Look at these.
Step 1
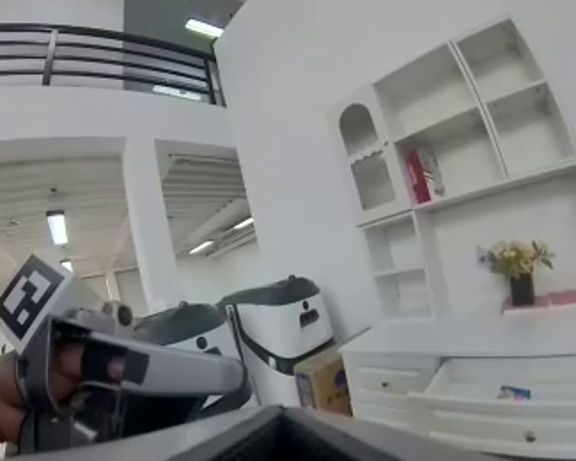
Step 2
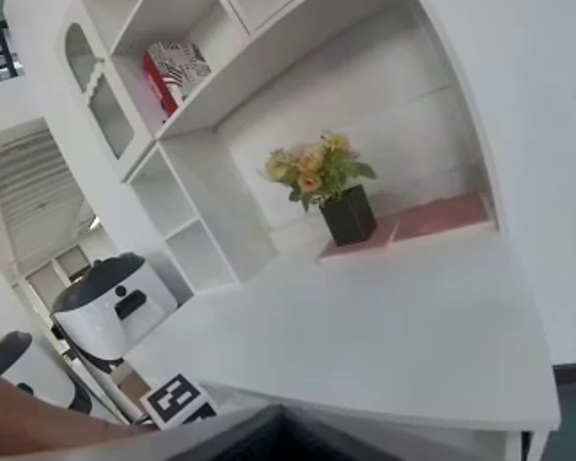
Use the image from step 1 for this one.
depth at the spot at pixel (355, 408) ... 3 ft
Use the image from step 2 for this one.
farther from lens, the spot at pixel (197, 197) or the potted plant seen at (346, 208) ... The spot at pixel (197, 197)
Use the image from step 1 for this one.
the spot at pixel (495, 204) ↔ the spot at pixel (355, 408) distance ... 4 ft
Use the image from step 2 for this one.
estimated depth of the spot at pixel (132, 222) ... 5 ft
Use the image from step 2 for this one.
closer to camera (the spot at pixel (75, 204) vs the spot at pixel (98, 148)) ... The spot at pixel (98, 148)
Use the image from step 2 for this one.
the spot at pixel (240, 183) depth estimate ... 3 ft
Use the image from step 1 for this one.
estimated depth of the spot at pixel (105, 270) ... 19 ft
